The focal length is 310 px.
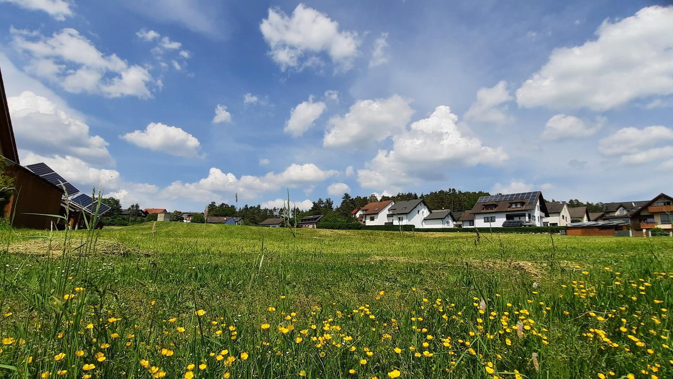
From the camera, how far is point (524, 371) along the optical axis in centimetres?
280

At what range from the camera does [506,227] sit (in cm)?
4906

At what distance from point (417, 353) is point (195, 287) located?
3211mm

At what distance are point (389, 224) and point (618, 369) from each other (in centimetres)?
6785

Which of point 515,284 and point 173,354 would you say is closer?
point 173,354

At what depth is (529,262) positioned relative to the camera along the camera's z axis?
8.79 metres

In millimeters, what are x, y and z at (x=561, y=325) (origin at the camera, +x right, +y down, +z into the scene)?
(2648, 1599, 3688)

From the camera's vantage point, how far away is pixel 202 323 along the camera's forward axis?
3.50 m

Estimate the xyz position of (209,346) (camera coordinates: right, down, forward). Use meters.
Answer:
(-1.13, 1.40, 2.79)

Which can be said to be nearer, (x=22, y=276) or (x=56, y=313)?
(x=56, y=313)

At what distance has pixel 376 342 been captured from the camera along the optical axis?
3.18 meters

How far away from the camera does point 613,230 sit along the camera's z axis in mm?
40688

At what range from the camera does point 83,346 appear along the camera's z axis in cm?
229

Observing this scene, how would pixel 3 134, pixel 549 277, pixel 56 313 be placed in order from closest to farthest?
pixel 56 313, pixel 549 277, pixel 3 134

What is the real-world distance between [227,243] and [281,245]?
2796 mm

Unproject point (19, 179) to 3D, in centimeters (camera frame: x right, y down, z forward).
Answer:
(-1650, -52, 1628)

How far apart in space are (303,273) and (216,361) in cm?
469

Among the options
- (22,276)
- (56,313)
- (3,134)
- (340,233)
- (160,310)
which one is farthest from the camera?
(340,233)

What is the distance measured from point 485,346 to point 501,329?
2.51 feet

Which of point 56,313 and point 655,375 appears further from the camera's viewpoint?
point 655,375

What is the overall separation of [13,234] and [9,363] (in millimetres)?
2688

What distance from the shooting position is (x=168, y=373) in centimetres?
234

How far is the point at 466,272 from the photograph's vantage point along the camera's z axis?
6566 millimetres
